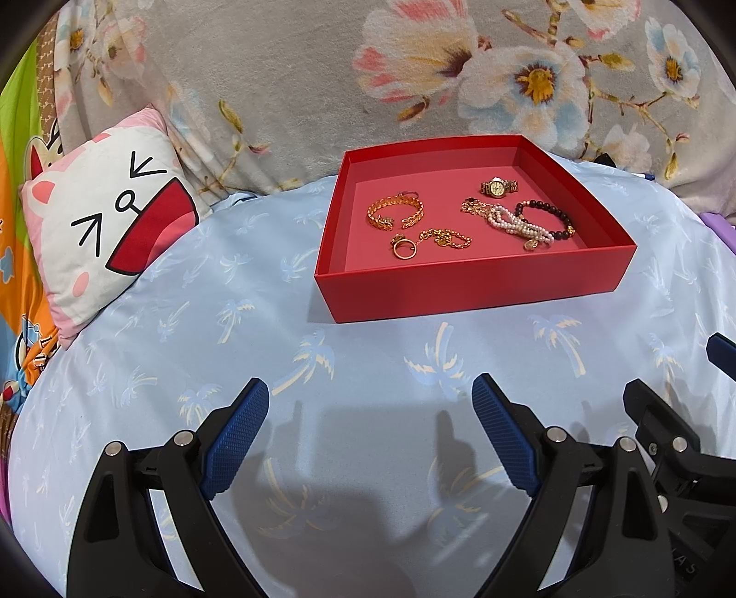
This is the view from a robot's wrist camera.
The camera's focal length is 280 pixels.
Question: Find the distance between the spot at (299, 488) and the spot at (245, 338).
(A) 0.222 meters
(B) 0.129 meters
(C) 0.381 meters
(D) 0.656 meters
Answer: B

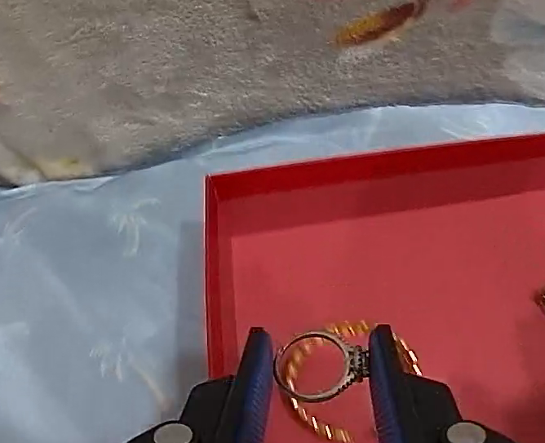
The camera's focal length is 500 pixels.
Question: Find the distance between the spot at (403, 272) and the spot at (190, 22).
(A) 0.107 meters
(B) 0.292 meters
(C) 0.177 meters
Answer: C

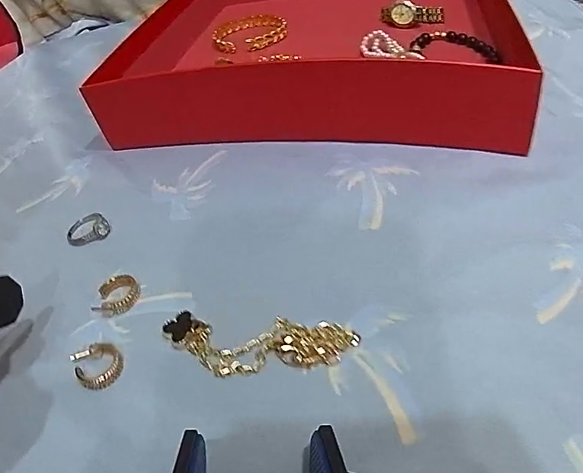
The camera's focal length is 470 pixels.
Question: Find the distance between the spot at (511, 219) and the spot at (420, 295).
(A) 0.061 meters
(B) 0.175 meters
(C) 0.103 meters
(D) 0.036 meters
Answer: A

